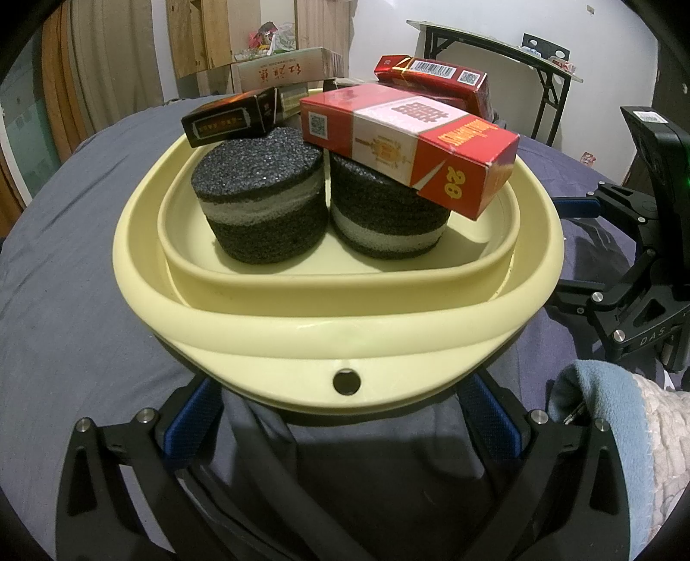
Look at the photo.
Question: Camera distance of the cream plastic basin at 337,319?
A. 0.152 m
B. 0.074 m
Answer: B. 0.074 m

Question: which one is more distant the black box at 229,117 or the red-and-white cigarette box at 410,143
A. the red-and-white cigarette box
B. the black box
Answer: B. the black box

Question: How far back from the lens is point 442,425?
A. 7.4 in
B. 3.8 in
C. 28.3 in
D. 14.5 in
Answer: B. 3.8 in

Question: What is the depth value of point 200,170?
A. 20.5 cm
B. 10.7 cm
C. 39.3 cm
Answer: B. 10.7 cm

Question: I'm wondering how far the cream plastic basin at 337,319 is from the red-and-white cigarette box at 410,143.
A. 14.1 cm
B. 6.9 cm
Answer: B. 6.9 cm

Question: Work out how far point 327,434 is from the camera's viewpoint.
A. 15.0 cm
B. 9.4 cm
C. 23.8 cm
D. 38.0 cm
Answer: B. 9.4 cm

